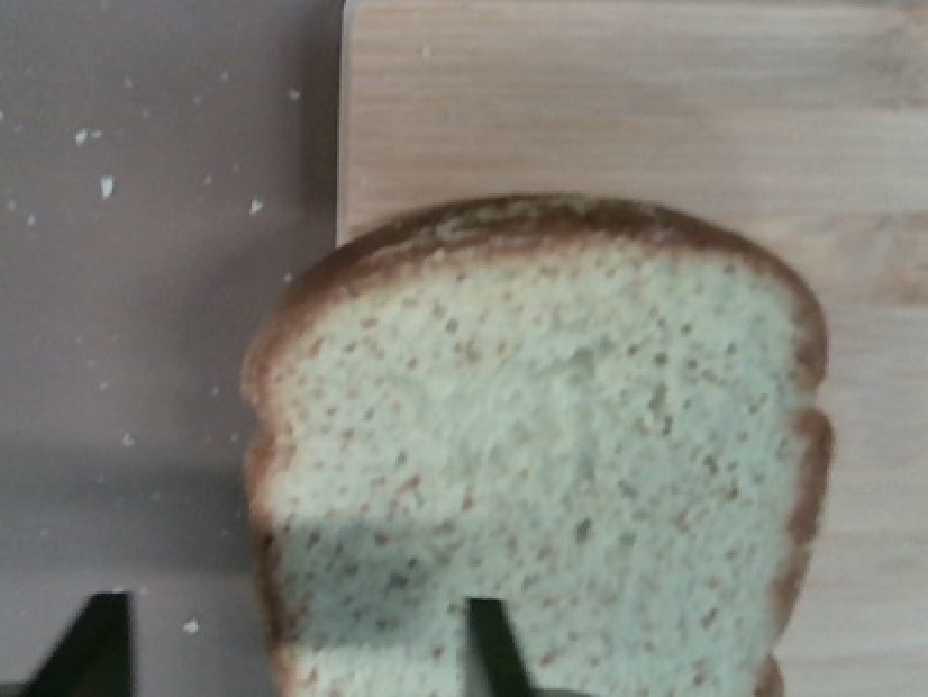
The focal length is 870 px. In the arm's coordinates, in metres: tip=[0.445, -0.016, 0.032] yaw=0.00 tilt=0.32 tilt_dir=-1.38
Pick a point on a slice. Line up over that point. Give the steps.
Slice: at (538, 403)
Spot straight below the gripper: (302, 618)
Error right in the image ≈ 0.042 m
Error up in the image ≈ 0.046 m
Image right, in the arm's axes = (cos(yaw), sin(yaw)) = (cos(0.00), sin(0.00)) = (1.000, 0.000)
Image up, in the arm's axes = (-sin(yaw), cos(yaw)) = (0.000, 1.000)
Move = error right × image right + error up × image up = 0.042 × (1.000, 0.000) + 0.046 × (0.000, 1.000) = (0.042, 0.046) m
Target = tip + move = (0.445, -0.016) + (0.042, 0.046) = (0.487, 0.030) m
Length of the move = √(0.042² + 0.046²) = 0.062 m
Already lined up (within 0.02 m)? 0.062 ≥ 0.02, so no
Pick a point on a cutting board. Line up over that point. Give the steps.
Cutting board: at (886, 140)
Spot straight below the gripper: (302, 618)
Error right in the image ≈ 0.106 m
Error up in the image ≈ 0.087 m
Image right, in the arm's axes = (cos(yaw), sin(yaw)) = (cos(0.00), sin(0.00)) = (1.000, 0.000)
Image up, in the arm's axes = (-sin(yaw), cos(yaw)) = (0.000, 1.000)
Move = error right × image right + error up × image up = 0.106 × (1.000, 0.000) + 0.087 × (0.000, 1.000) = (0.106, 0.087) m
Target = tip + move = (0.445, -0.016) + (0.106, 0.087) = (0.551, 0.071) m
Length of the move = √(0.106² + 0.087²) = 0.137 m
Already lined up (within 0.02 m)? 0.137 ≥ 0.02, so no
